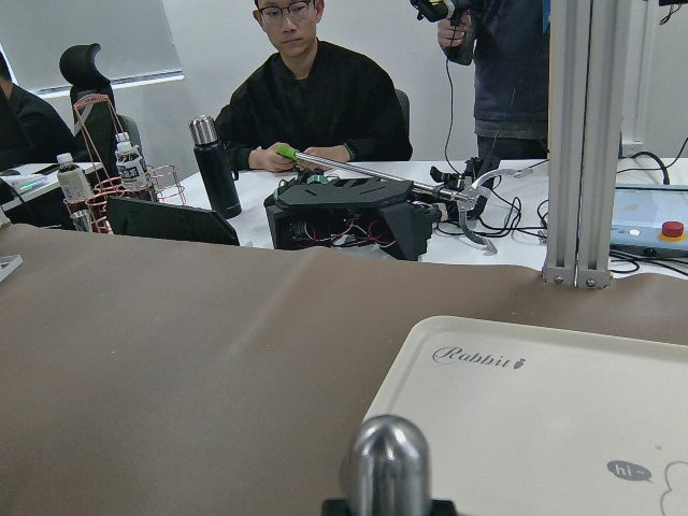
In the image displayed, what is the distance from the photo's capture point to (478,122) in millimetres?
1588

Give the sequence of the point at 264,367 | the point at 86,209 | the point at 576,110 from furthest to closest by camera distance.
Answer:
the point at 86,209
the point at 264,367
the point at 576,110

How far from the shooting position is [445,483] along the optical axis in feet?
1.231

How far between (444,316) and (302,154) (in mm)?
949

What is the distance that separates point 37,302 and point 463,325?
2.107 ft

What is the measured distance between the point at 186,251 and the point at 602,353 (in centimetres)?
63.8

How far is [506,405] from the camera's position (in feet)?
1.416

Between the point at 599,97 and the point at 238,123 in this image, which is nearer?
the point at 599,97

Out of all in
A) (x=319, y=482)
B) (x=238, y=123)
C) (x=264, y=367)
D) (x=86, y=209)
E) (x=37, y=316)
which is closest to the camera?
(x=319, y=482)

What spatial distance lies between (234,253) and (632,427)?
59.0 centimetres

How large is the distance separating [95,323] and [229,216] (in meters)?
0.587

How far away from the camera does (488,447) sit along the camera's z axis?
39.7 centimetres

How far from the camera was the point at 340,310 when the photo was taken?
0.606 meters

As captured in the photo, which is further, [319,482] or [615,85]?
[615,85]

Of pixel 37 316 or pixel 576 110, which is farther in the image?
pixel 37 316

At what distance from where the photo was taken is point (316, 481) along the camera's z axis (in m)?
0.399

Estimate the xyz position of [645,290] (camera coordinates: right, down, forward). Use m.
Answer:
(0.323, 0.037, 0.535)

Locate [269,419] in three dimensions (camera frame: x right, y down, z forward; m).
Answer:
(-0.071, 0.153, 0.465)

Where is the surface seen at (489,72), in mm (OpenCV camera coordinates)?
(428, -546, 1475)

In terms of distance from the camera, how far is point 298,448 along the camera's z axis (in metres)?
0.430

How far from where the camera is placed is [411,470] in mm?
133

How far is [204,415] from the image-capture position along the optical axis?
0.486 metres

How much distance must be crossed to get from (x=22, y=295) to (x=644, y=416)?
858 mm
